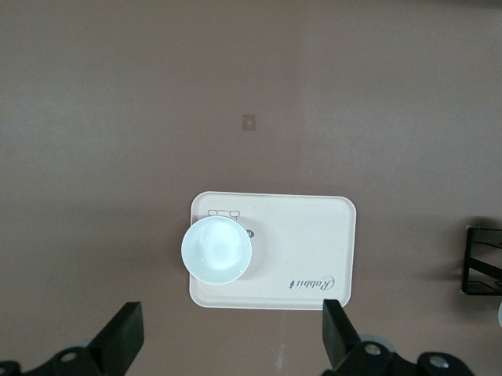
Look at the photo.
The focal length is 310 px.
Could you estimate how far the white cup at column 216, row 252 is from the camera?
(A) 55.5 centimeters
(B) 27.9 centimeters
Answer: (A)
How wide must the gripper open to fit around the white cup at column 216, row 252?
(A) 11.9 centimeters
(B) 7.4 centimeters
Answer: (A)
